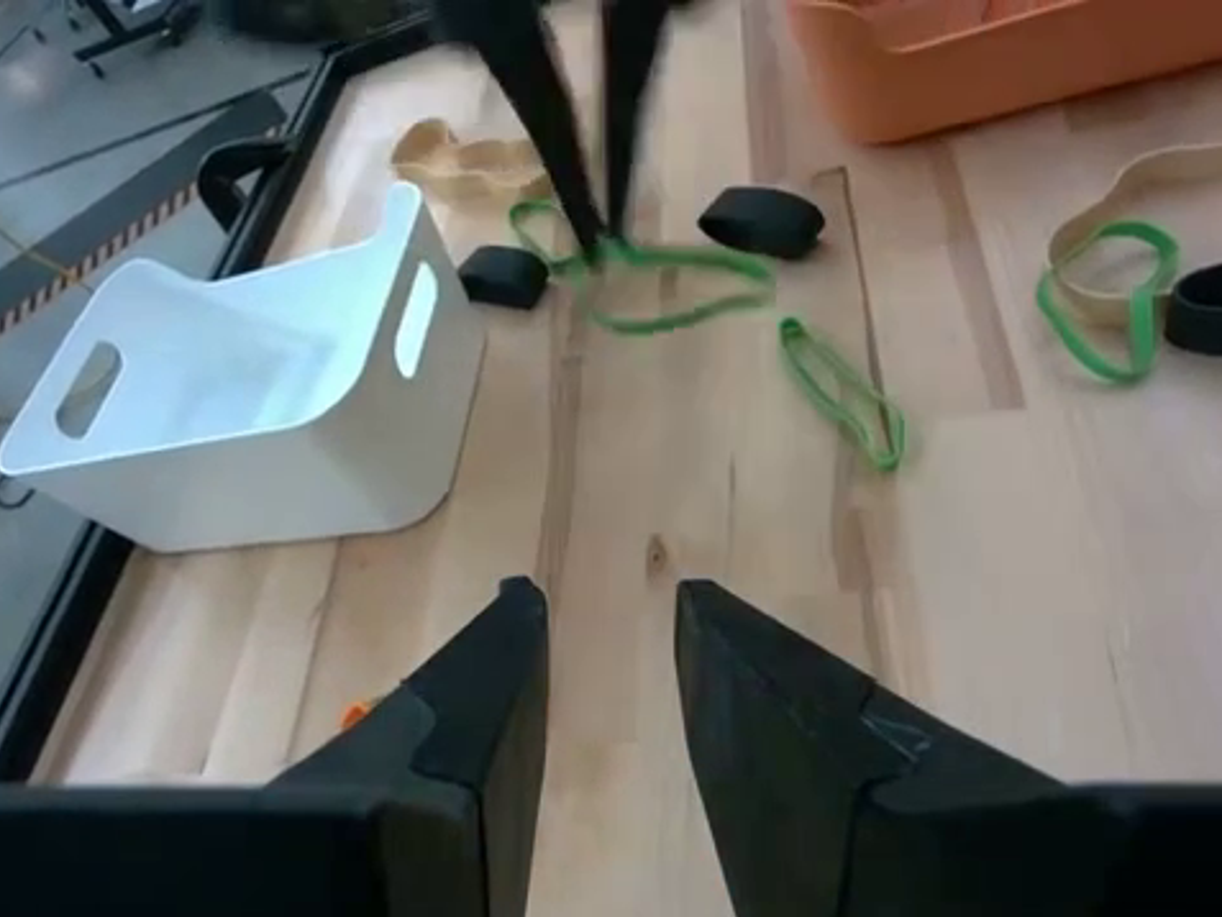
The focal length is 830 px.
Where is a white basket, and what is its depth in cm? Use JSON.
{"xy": [270, 431], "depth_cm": 29.4}
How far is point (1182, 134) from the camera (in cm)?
31.7
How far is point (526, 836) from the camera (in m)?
0.084
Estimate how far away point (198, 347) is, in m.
0.451
